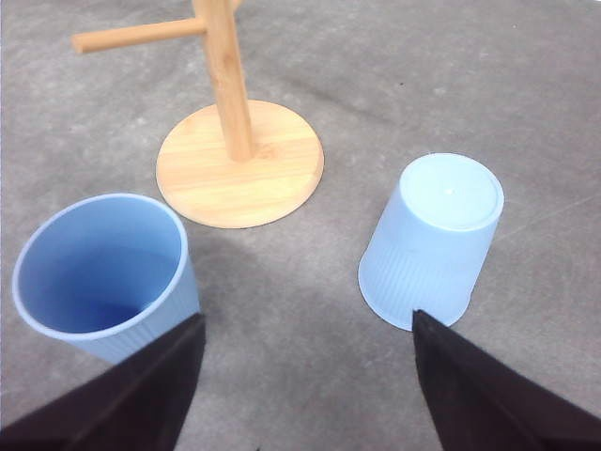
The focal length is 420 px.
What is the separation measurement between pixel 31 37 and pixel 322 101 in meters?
0.369

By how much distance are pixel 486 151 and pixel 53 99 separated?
442 mm

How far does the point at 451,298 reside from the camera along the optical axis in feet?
0.906

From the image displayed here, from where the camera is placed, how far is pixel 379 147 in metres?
0.405

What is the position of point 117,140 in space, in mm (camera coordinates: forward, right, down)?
(410, -183, -81)

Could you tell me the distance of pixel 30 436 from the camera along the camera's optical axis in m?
0.067

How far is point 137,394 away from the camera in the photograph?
8.3 centimetres

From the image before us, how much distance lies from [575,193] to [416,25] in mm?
282

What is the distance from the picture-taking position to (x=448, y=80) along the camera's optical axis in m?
0.463

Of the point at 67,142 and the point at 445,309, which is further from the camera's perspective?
the point at 67,142

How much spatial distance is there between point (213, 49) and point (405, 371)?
0.252m

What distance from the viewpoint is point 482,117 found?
429 mm

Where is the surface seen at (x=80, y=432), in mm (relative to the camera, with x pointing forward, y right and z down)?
(68, -37, 33)

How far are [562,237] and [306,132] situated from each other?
0.235 meters

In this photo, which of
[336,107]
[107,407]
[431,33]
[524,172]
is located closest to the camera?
[107,407]

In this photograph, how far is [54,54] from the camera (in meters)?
0.492

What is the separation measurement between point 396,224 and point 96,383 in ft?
0.626

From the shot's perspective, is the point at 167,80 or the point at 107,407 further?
the point at 167,80

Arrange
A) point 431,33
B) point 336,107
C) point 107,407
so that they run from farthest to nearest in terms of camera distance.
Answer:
1. point 431,33
2. point 336,107
3. point 107,407

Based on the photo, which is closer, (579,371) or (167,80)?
(579,371)

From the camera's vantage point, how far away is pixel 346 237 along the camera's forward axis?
0.348 metres

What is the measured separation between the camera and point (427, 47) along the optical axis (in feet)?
1.635

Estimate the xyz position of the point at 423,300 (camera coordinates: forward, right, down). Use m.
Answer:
(0.274, 0.074, 0.049)
